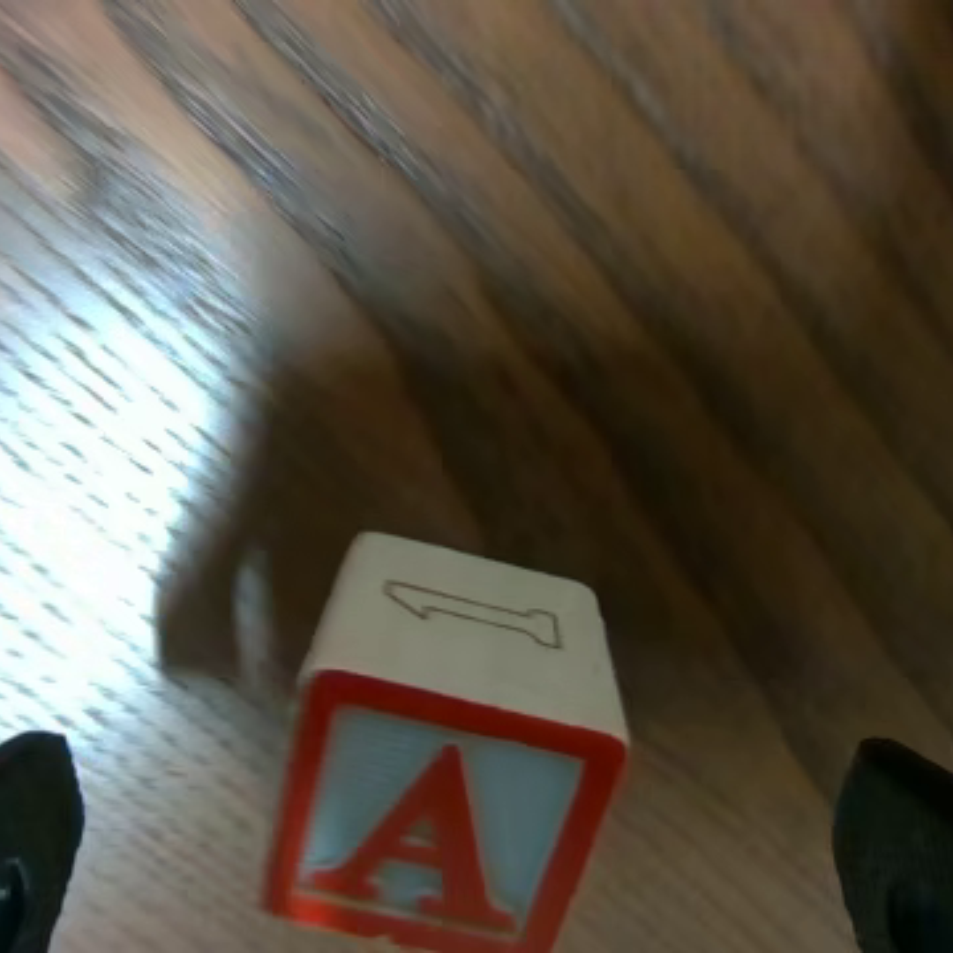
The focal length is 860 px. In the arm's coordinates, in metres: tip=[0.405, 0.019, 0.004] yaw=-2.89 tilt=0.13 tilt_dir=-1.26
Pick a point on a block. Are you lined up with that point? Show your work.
Block: at (456, 758)
Going straight down, the gripper lands at: (439, 781)
Gap right in the picture ≈ 0.001 m
Gap up in the picture ≈ 0.013 m
Picture right, in the arm's axes = (cos(yaw), sin(yaw)) = (cos(-2.89), sin(-2.89)) = (-0.969, -0.249)
Picture up, in the arm's axes = (-sin(yaw), cos(yaw)) = (0.249, -0.969)
Move = gap right * picture right + gap up * picture up = 0.001 * (-0.969, -0.249) + 0.013 * (0.249, -0.969) = (0.002, -0.013) m
New position = tip + move = (0.405, 0.019) + (0.002, -0.013) = (0.407, 0.006) m
Distance to move = sqrt(0.002^2 + (-0.013)^2) = 0.013 m
Lined up (within 0.02 m)? 0.013 < 0.02, so yes
